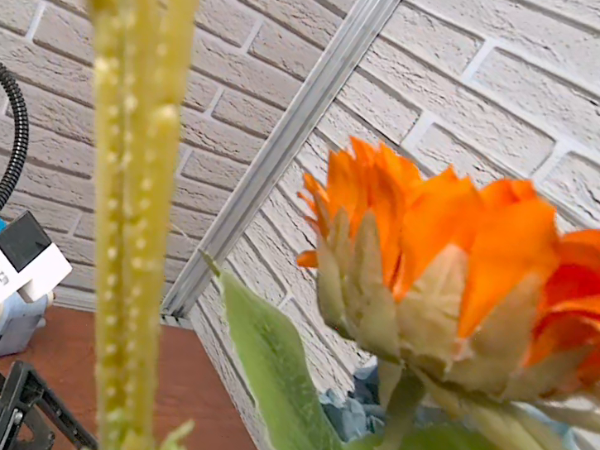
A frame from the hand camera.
Question: Relative to point (523, 68), how far back does point (344, 86) sit?
Answer: 15.4 centimeters

Question: Relative to point (126, 344), how far back does point (573, 19) sit?
Answer: 63.7 centimeters

Question: Relative to point (213, 35), how far back does point (180, 207) sit?
Answer: 13.6 centimeters

